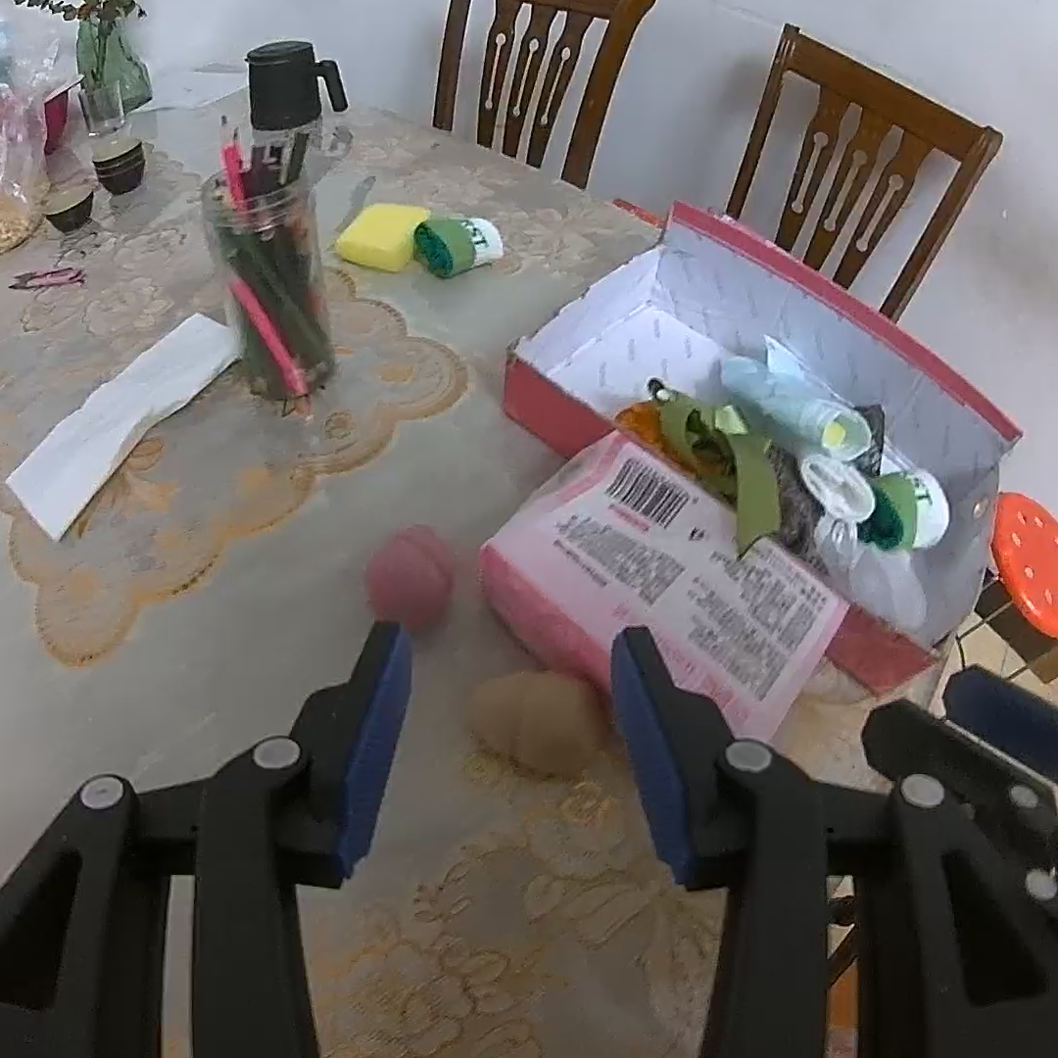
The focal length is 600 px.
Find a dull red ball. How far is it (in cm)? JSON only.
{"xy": [408, 575], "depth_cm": 25.1}
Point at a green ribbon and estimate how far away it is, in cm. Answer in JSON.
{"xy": [713, 442], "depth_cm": 28.7}
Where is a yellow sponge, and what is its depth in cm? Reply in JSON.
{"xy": [375, 239], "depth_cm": 42.0}
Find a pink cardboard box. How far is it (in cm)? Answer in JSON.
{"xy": [713, 287], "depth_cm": 38.3}
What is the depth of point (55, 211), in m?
0.443
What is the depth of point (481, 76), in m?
1.015
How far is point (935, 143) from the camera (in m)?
0.646
